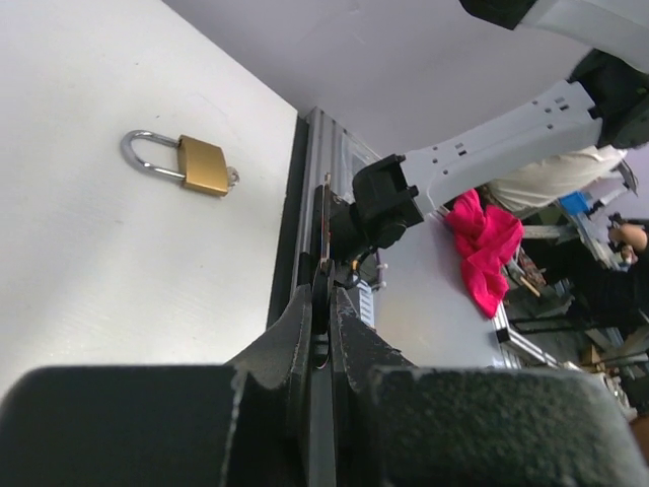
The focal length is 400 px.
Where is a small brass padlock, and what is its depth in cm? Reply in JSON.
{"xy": [204, 172], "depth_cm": 43.3}
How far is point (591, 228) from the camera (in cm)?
276.1
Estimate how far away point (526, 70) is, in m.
0.676
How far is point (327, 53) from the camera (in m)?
0.657
